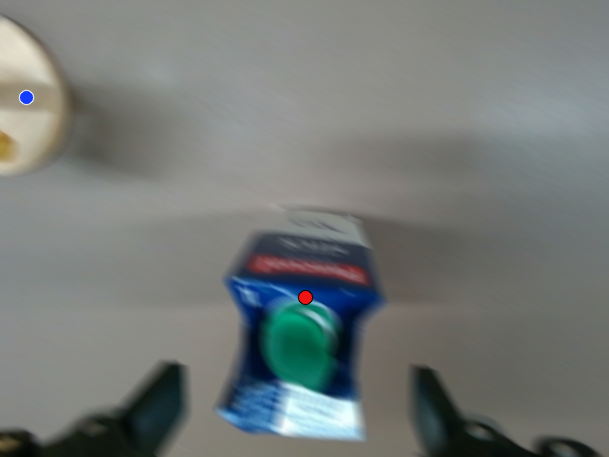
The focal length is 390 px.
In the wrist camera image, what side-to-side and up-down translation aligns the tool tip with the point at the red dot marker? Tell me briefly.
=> Approximately 0.2cm to the right and 3.6cm up.
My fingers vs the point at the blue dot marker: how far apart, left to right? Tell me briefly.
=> About 23.5cm to the left, I think.
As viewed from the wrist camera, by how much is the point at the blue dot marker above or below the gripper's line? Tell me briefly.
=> 16.6cm up in the tool frame.
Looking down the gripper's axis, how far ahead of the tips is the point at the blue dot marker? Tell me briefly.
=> Approximately 16.8cm.
